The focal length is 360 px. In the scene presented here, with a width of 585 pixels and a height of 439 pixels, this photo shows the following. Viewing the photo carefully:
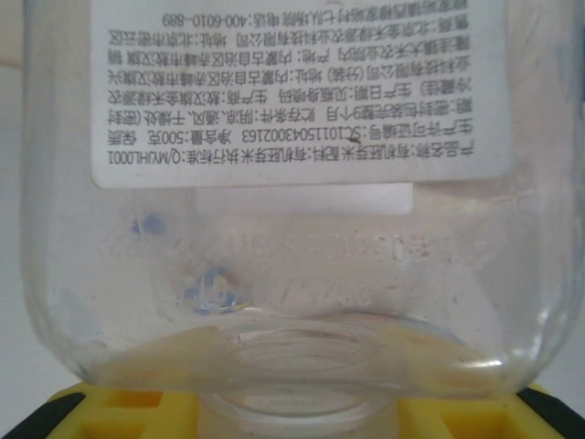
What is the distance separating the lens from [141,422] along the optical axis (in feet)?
0.181

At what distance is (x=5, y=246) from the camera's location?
37.0 cm

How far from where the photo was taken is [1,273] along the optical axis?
14.16 inches

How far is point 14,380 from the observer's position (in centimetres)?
32.7

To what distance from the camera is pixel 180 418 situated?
0.060m

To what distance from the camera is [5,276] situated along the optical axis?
35.9 cm

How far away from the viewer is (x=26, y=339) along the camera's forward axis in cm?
34.2

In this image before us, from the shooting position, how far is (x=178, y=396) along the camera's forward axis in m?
0.065
